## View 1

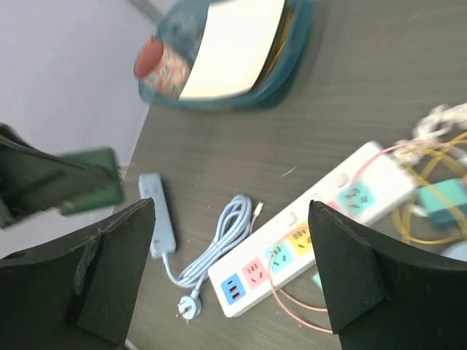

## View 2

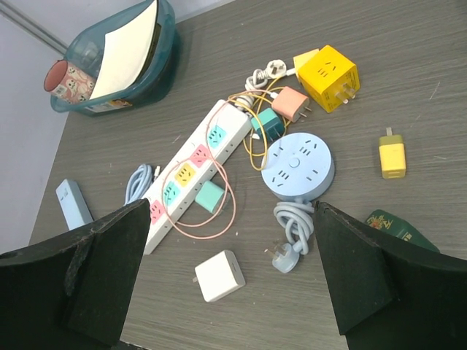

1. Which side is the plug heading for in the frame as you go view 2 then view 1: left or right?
left
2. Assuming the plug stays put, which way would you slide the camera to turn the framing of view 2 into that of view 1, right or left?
right
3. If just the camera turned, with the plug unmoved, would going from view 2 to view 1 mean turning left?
no
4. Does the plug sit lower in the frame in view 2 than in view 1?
no
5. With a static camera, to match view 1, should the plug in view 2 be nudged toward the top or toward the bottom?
toward the bottom
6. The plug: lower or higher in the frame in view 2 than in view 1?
higher
